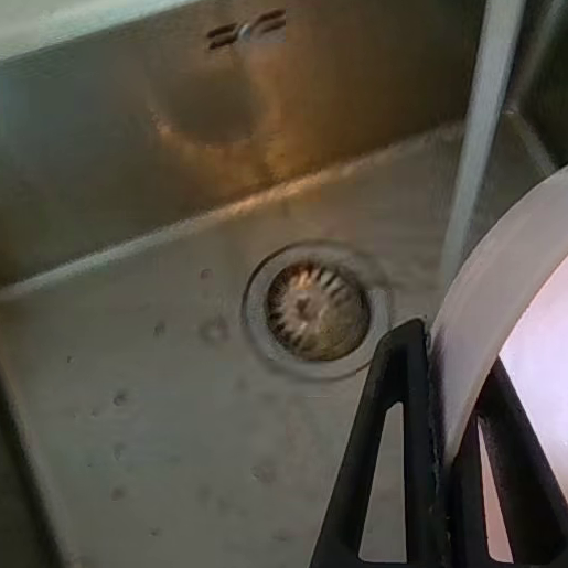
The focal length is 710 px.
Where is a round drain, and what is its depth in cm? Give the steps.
Location: (314, 296)
Endpoints: (244, 311), (388, 311)
Apparent span = 388 - 244 = 144 px
Physical span ≈ 11.2 cm
Depth = focal length × physical span / apparent span = 710 × 11.2 / 144 = 55.2 cm
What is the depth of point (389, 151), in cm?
59.3
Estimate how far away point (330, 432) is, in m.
0.533
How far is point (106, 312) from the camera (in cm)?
53.9
